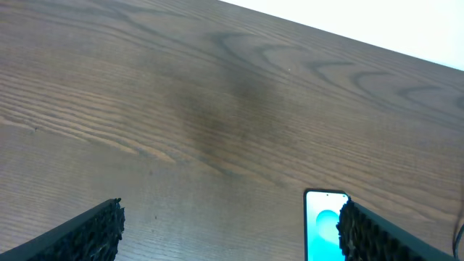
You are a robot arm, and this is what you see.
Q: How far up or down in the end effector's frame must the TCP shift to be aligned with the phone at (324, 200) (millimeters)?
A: down 193
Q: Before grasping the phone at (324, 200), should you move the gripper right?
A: yes
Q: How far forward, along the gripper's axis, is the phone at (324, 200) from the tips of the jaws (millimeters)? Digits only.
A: 218
